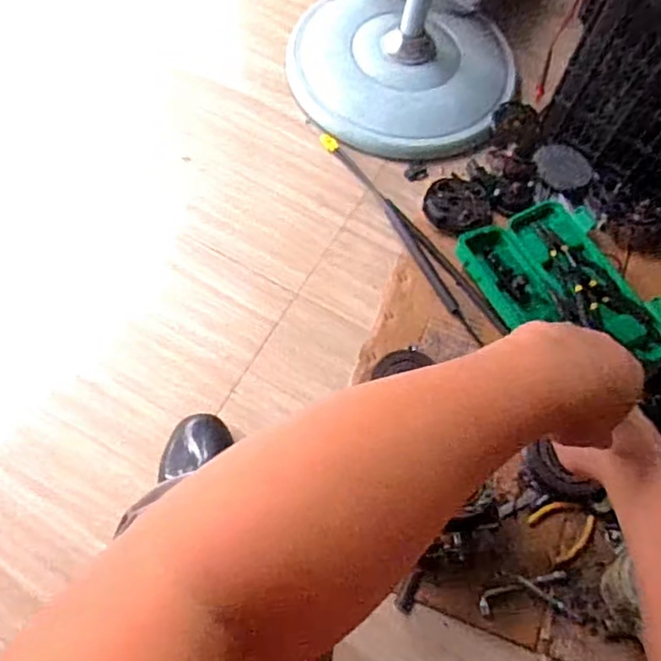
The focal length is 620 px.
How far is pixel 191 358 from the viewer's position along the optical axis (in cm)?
86.7

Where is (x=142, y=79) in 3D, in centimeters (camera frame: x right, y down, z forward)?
(-32.6, -43.3, 109.5)

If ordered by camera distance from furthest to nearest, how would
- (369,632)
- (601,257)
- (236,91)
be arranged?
(236,91), (601,257), (369,632)

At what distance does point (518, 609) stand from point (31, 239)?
2.887ft

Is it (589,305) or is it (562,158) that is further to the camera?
(562,158)

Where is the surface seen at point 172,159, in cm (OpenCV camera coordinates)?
(-26.1, -28.0, 103.3)

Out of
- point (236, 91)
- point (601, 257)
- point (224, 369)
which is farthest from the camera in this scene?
point (236, 91)

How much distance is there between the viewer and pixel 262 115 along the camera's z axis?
106.7 centimetres

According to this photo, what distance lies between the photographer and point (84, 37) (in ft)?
3.737

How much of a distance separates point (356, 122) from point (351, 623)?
924 mm

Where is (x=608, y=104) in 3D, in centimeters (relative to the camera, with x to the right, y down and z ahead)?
(42.8, -34.6, 98.9)

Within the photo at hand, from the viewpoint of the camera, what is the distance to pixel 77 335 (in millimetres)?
897

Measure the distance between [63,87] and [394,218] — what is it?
615mm

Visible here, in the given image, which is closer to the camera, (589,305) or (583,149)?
(589,305)

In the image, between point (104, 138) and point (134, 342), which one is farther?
point (104, 138)

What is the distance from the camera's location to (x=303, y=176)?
1014 mm

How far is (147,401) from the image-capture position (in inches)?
32.59

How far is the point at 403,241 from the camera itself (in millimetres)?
972

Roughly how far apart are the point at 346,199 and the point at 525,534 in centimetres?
56.8

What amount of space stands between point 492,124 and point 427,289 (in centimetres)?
33.3

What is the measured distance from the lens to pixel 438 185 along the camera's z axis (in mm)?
1013

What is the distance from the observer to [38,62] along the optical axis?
1095 millimetres

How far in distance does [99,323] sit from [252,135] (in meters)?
0.393
